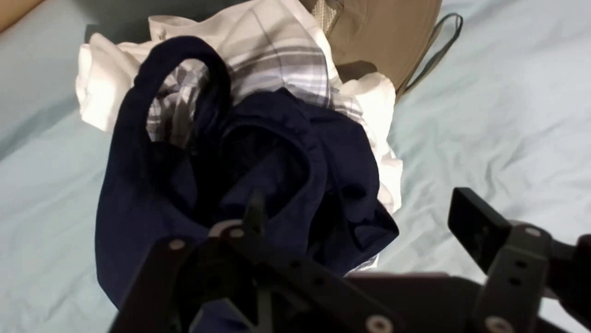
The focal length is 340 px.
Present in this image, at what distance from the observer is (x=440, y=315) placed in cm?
8.2

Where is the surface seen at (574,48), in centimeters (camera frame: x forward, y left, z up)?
(42.6, -34.8, 14.9)

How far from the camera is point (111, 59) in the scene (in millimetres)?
260

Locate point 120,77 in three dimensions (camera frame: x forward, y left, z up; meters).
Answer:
(0.262, 0.137, 0.069)

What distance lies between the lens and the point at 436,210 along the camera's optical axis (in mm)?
520

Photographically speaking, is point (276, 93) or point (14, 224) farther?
point (14, 224)

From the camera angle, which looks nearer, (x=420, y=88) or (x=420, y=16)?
(x=420, y=16)

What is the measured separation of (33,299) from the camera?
513 mm

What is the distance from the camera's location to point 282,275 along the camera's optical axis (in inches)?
3.42

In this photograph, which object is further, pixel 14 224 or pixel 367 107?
pixel 14 224

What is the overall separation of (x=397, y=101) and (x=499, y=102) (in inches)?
5.59

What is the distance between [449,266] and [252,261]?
57.4 cm

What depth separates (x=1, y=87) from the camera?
352 mm

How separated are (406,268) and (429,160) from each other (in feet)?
0.680

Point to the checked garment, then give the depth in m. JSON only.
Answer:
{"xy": [300, 64], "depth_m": 0.256}

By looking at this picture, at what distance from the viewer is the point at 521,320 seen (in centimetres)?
7.0

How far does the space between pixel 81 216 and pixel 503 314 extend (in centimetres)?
51.5

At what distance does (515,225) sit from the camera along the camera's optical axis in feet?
0.394
